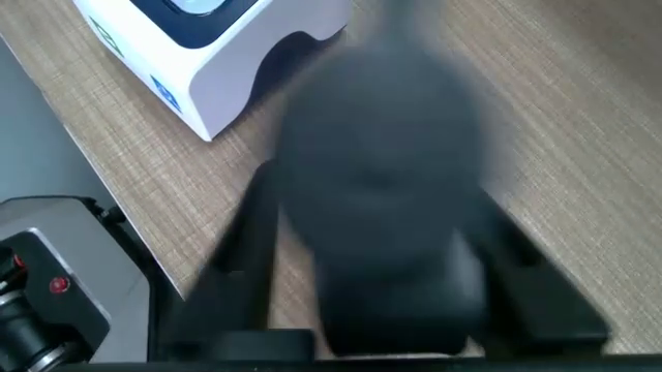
please estimate depth for point (125, 290)
(Unit: cm)
about 65.2 cm
How far from the camera would you say point (64, 241) is? (Unit: cm)
about 65.9 cm
Checking: how far is point (647, 190) from my camera right now? (Unit: cm)
about 18.7 cm
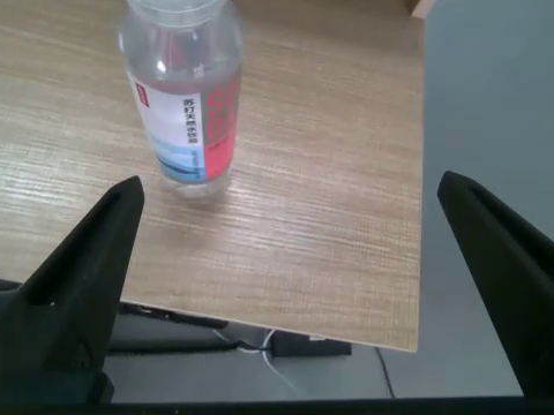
please estimate depth for point (29, 43)
(Unit: cm)
about 31.6 cm
How far from the camera would you say point (291, 126) is? (Unit: cm)
about 34.8 cm
Checking: how far is point (115, 83) from my camera right now? (Unit: cm)
about 32.3 cm
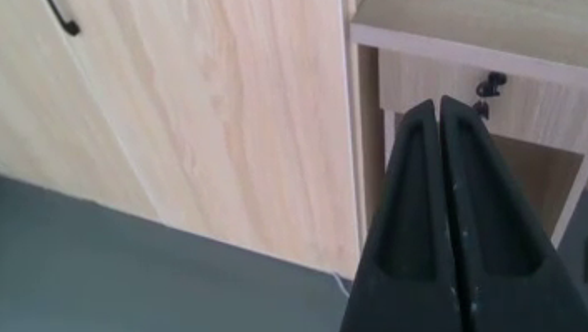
please estimate depth for point (155, 322)
(Unit: cm)
about 95.3 cm
How far from the camera would you say point (144, 179) is? (Unit: cm)
about 91.9 cm
Checking: how far is point (80, 294) from my camera right now? (Unit: cm)
about 99.7 cm
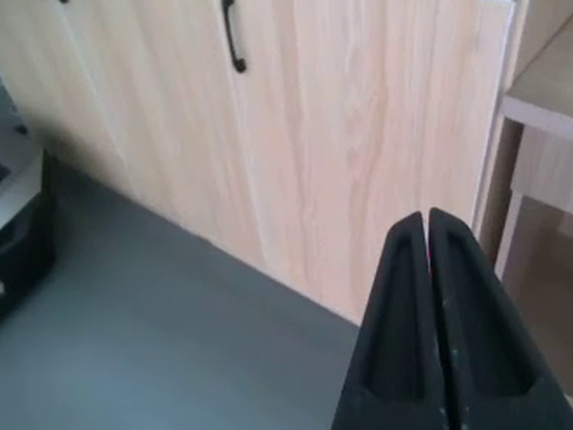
please estimate depth for the grey floor at (161, 333)
(Unit: cm)
about 102.2 cm
How far from the camera would you say point (552, 317) is? (Unit: cm)
about 93.1 cm
Checking: how far is the cabinet doors at (333, 89) from my camera right now? (Unit: cm)
about 71.3 cm
